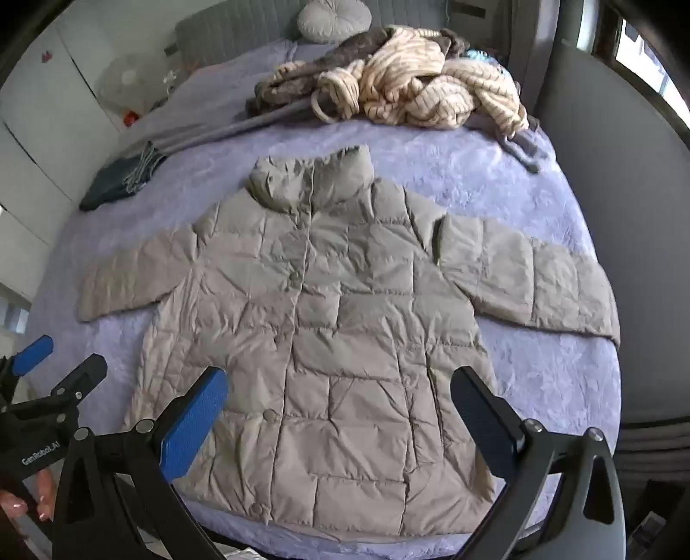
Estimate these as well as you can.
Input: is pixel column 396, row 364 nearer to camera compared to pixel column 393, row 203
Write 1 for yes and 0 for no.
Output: 1
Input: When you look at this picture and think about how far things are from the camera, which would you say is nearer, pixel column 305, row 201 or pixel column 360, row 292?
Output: Pixel column 360, row 292
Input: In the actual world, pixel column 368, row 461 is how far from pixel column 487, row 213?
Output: 46.5cm
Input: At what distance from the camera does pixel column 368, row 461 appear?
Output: 27.8cm
